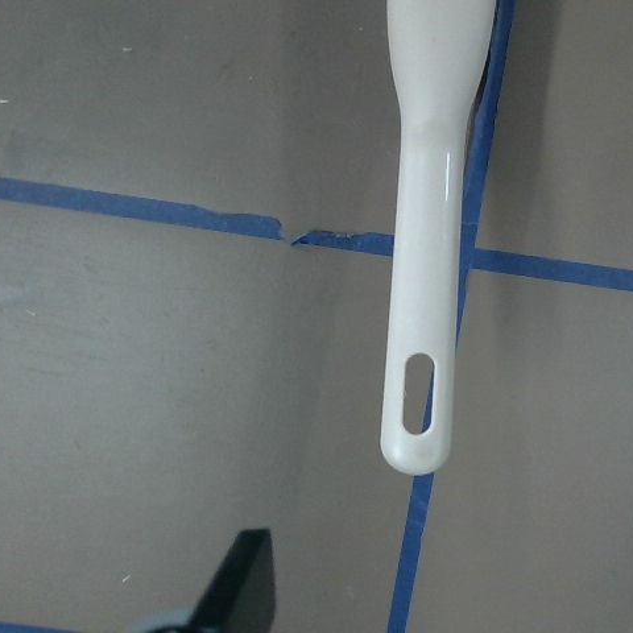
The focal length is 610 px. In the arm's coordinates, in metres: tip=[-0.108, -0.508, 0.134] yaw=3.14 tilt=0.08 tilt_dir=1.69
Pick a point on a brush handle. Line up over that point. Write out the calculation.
Brush handle: at (439, 38)
Going straight down, the gripper lands at: (443, 460)
Error right in the picture ≈ 0.002 m
Error up in the picture ≈ 0.141 m
Picture right, in the arm's axes = (cos(yaw), sin(yaw)) = (cos(3.14), sin(3.14)) = (-1.000, 0.002)
Picture up, in the arm's axes = (-sin(yaw), cos(yaw)) = (-0.002, -1.000)
Move = error right · picture right + error up · picture up = 0.002 · (-1.000, 0.002) + 0.141 · (-0.002, -1.000) = (-0.002, -0.141) m
New position = tip + move = (-0.108, -0.508) + (-0.002, -0.141) = (-0.110, -0.649) m
Distance to move = √((-0.002)² + (-0.141)²) = 0.141 m
Lined up before the move (within 0.02 m)? 0.141 ≥ 0.02, so no
